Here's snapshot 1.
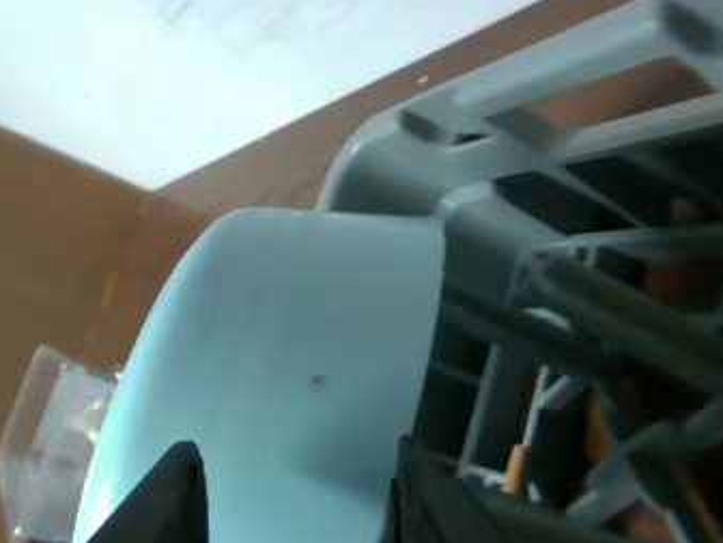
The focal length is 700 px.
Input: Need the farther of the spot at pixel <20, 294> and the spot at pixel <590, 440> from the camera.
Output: The spot at pixel <20, 294>.
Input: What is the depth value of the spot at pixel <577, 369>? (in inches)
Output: 9.1 inches.
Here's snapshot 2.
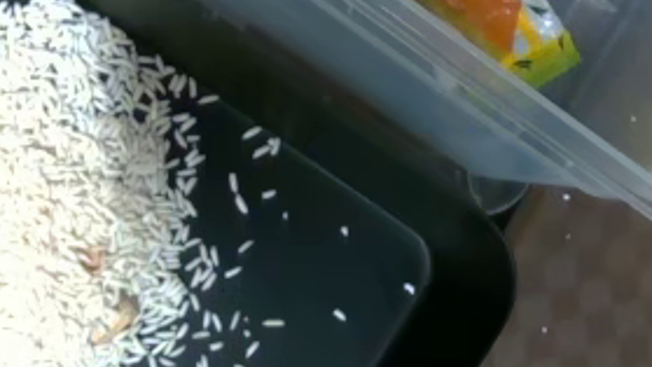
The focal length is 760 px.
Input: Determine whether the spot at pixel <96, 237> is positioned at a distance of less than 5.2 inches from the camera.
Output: Nope.
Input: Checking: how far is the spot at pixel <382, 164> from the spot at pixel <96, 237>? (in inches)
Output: 3.7 inches.
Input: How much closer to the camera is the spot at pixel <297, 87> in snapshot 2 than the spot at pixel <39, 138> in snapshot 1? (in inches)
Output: 30.2 inches.
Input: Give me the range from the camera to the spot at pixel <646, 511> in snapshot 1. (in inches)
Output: 8.5 inches.
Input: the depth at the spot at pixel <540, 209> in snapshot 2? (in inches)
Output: 11.2 inches.
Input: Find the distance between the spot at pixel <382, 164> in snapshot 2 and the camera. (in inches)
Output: 9.9 inches.
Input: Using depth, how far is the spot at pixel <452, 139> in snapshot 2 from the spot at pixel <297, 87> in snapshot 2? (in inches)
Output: 1.9 inches.
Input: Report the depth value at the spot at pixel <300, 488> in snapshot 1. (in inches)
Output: 4.3 inches.
